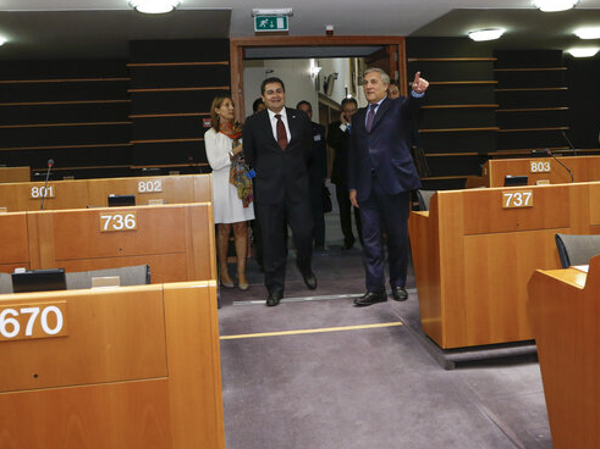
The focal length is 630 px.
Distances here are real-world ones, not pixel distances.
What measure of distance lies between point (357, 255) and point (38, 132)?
17.2 feet

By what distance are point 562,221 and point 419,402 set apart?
1.06 meters

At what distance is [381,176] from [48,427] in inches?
107

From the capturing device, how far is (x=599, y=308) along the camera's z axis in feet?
4.81

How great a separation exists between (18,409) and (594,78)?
1063cm

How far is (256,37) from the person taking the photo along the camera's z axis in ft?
22.5

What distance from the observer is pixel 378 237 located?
3.80 meters

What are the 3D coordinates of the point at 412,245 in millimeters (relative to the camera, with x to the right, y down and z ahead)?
(586, 111, 3254)

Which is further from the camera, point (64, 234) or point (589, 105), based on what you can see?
point (589, 105)

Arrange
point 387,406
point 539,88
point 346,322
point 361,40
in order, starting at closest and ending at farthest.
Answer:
point 387,406 → point 346,322 → point 361,40 → point 539,88

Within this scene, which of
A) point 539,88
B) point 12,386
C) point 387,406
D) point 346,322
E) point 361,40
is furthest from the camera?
point 539,88

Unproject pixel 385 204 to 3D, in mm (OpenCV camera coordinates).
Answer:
(508, -119, 3712)

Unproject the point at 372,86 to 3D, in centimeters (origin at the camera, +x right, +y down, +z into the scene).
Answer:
(42, -80, 364)

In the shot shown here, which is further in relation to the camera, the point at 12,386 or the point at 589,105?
the point at 589,105

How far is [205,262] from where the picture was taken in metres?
2.87

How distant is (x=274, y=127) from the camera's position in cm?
410

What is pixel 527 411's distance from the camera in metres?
2.28

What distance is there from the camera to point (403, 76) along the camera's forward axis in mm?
7178

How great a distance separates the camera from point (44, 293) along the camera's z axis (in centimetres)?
120

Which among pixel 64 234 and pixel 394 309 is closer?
pixel 64 234

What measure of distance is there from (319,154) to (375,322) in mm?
2930

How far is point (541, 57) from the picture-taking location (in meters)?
8.97

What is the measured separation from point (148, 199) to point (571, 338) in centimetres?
317
